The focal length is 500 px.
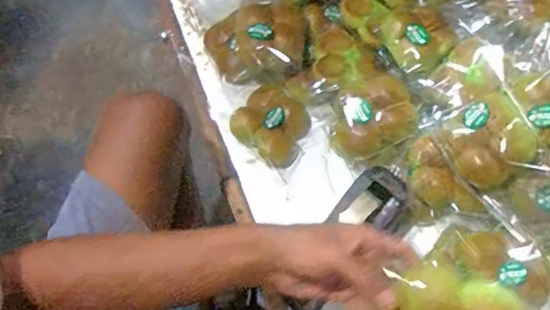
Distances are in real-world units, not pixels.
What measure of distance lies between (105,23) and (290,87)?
1.883 ft

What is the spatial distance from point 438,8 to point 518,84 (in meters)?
0.187

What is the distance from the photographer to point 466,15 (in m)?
0.765

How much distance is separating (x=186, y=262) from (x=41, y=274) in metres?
0.119

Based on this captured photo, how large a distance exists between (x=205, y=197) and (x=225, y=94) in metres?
0.175

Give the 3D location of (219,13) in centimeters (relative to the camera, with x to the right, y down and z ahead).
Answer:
(-9.7, -25.0, 88.6)

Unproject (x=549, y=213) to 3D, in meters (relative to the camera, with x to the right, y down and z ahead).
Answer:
(0.370, 0.079, 0.654)

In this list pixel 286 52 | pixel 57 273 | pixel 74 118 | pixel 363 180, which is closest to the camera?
pixel 57 273

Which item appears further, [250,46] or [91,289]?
[250,46]

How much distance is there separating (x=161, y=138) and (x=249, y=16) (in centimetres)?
28.6

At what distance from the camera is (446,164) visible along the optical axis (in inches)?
26.06

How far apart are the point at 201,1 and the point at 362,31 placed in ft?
1.007

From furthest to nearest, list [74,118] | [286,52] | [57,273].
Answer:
[74,118]
[286,52]
[57,273]

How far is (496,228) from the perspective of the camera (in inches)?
27.07

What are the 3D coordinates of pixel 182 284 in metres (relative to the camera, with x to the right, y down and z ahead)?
(-0.081, 0.115, 0.453)

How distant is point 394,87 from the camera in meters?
0.712

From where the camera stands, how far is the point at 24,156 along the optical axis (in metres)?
1.084

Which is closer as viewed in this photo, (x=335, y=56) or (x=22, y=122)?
(x=335, y=56)

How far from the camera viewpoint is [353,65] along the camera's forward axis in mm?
766

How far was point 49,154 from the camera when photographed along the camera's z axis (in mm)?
1087

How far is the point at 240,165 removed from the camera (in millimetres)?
794

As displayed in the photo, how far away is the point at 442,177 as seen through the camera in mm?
670

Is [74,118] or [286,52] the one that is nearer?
[286,52]
